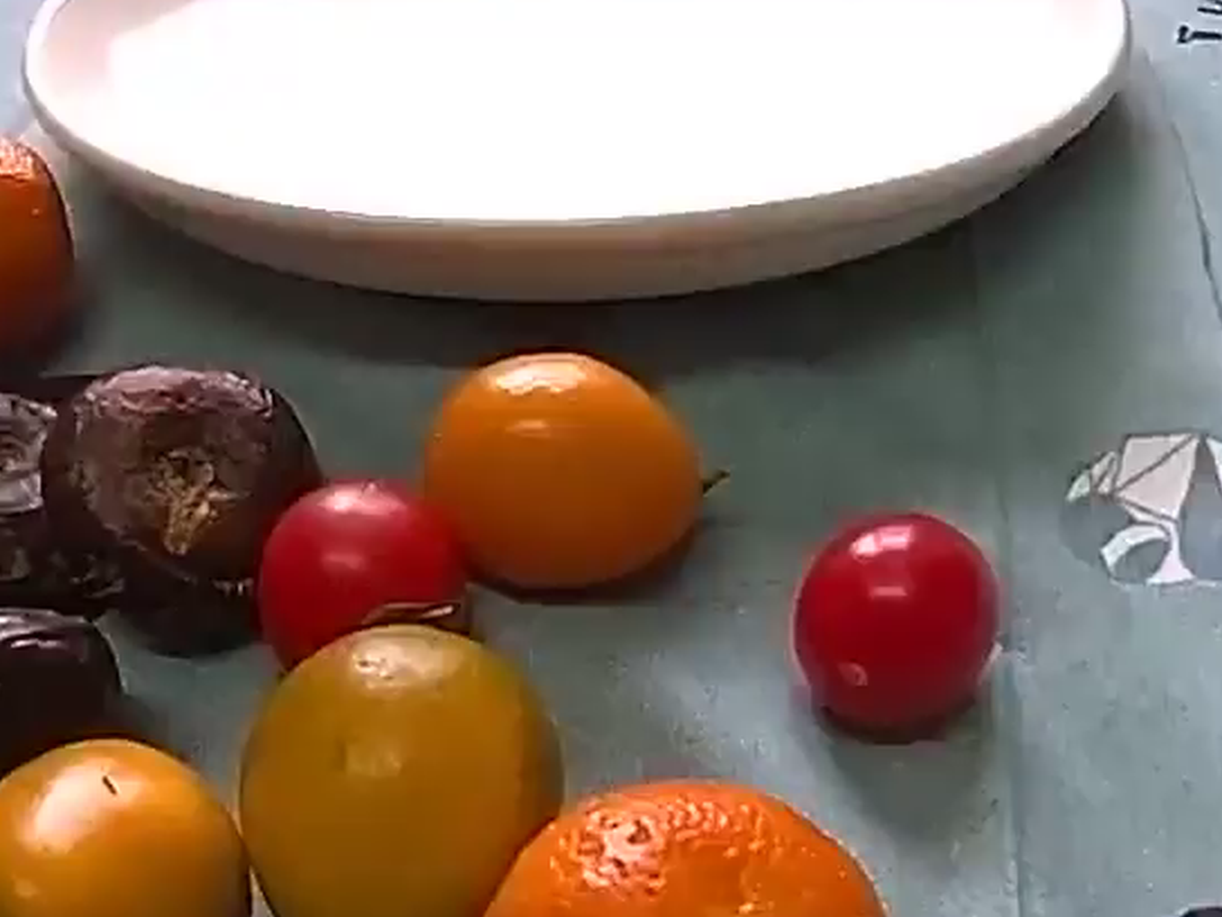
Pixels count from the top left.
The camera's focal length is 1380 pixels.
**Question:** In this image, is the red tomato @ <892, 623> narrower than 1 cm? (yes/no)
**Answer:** no

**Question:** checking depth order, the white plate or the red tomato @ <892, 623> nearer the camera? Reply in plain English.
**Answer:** the red tomato

